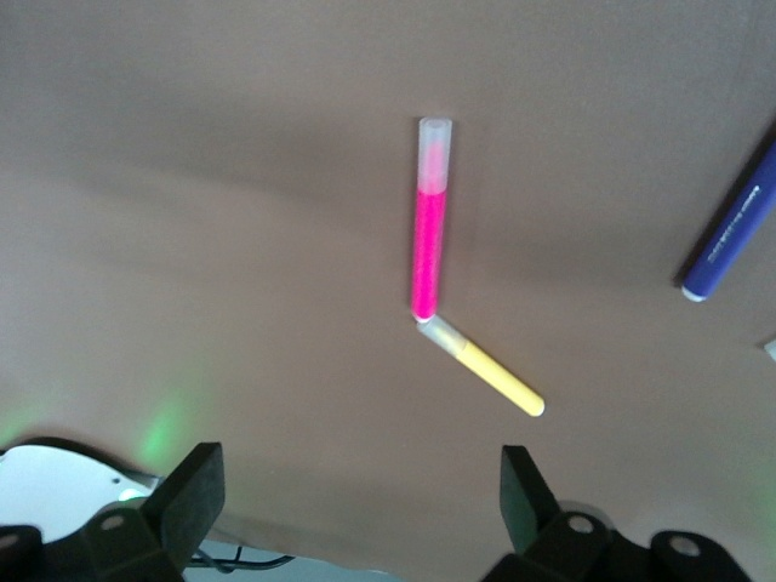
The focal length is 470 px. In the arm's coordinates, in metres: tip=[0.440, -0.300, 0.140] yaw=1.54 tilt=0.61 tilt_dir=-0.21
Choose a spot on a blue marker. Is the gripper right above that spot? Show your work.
Blue marker: pixel (755, 200)
Where the gripper would land: (403, 241)
Error right in the picture ~ 0.173 m
Error up in the picture ~ 0.042 m
Picture right, in the arm's axes = (cos(yaw), sin(yaw)) = (cos(1.54), sin(1.54)) = (0.031, 1.000)
Picture up, in the arm's axes = (-sin(yaw), cos(yaw)) = (-1.000, 0.031)
Move = error right * picture right + error up * picture up = 0.173 * (0.031, 1.000) + 0.042 * (-1.000, 0.031) = (-0.037, 0.174) m
Target = tip + move = (0.440, -0.300) + (-0.037, 0.174) = (0.403, -0.126) m
Length of the move = sqrt((-0.037)**2 + 0.174**2) = 0.178 m
Lined up (within 0.02 m)? 0.178 >= 0.02, so no
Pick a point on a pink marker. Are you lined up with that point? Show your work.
Pink marker: pixel (434, 127)
Where the gripper would land: (403, 241)
Error right in the picture ~ 0.016 m
Error up in the picture ~ 0.072 m
Picture right, in the arm's axes = (cos(yaw), sin(yaw)) = (cos(1.54), sin(1.54)) = (0.031, 1.000)
Picture up, in the arm's axes = (-sin(yaw), cos(yaw)) = (-1.000, 0.031)
Move = error right * picture right + error up * picture up = 0.016 * (0.031, 1.000) + 0.072 * (-1.000, 0.031) = (-0.072, 0.018) m
Target = tip + move = (0.440, -0.300) + (-0.072, 0.018) = (0.368, -0.282) m
Length of the move = sqrt((-0.072)**2 + 0.018**2) = 0.074 m
Lined up (within 0.02 m)? 0.074 >= 0.02, so no
